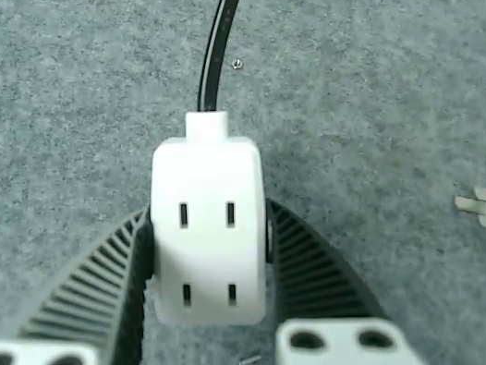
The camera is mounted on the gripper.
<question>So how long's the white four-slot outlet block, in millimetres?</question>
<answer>56</answer>
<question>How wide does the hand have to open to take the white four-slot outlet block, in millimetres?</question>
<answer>30</answer>
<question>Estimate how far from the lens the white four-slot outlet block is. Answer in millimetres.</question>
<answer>108</answer>
